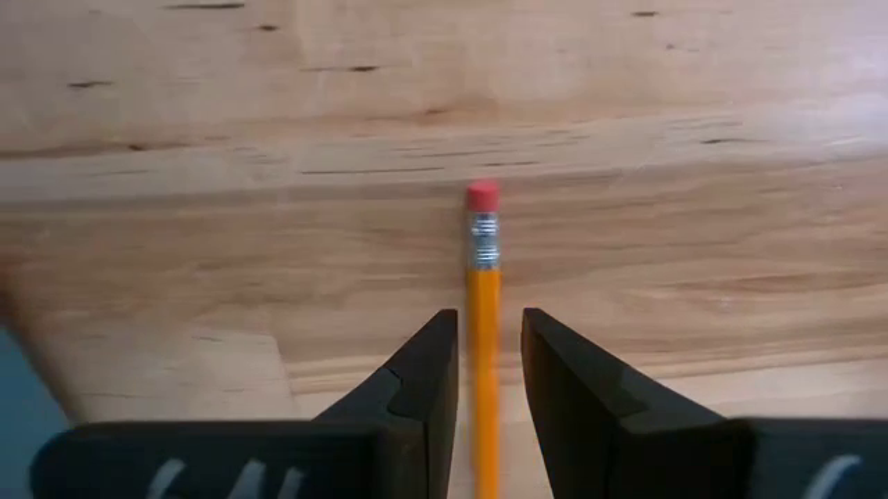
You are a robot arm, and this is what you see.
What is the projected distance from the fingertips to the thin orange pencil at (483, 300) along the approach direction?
0.6cm

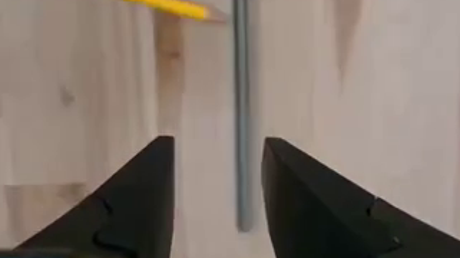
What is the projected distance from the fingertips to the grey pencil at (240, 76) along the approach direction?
15.4cm

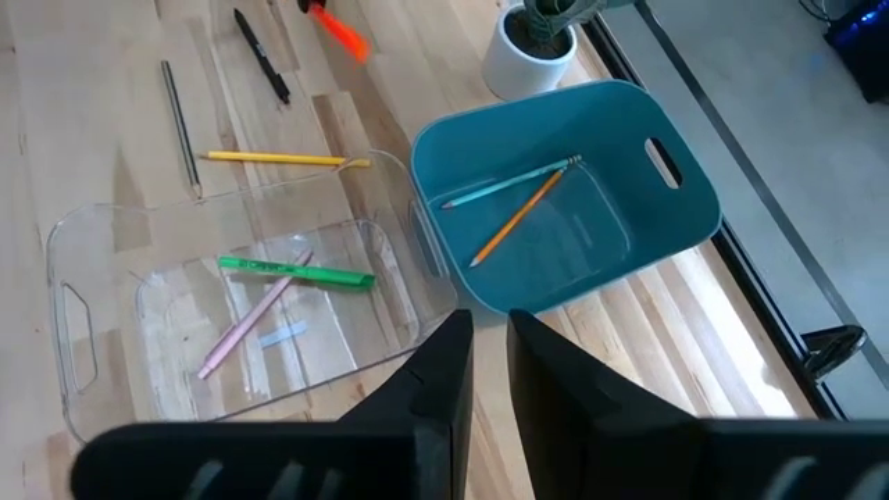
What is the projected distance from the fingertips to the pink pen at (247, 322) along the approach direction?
25.7cm

